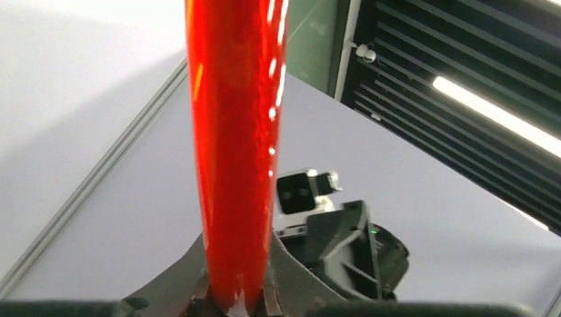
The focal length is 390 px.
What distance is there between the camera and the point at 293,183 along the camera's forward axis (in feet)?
1.335

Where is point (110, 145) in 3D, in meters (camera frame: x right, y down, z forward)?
(-0.453, -0.034, 1.005)

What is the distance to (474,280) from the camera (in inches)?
34.24

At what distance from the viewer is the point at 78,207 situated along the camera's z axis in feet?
3.198

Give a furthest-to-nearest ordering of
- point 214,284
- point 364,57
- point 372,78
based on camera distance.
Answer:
point 372,78, point 364,57, point 214,284

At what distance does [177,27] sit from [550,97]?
2.069 m

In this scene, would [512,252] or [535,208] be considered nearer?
[512,252]

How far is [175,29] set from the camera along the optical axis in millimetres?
984

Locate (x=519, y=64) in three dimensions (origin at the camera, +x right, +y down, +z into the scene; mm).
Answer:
(1229, -486, 2148)

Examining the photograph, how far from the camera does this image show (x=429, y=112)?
2950 mm

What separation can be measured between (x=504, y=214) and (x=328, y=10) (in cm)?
158.2

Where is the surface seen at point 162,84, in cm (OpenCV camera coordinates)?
(-32.5, -20.4, 105.5)

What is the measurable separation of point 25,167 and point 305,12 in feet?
5.049

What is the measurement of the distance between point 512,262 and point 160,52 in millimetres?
953

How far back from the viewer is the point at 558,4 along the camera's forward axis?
5.611 ft

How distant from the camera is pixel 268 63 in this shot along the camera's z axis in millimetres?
54

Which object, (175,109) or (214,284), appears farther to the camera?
(175,109)

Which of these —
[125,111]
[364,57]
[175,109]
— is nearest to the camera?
[125,111]

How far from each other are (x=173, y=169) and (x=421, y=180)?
0.611 metres

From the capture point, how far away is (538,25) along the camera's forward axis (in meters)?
1.888

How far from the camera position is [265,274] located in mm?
90

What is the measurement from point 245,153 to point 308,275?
0.044m

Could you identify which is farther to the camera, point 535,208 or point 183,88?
point 535,208
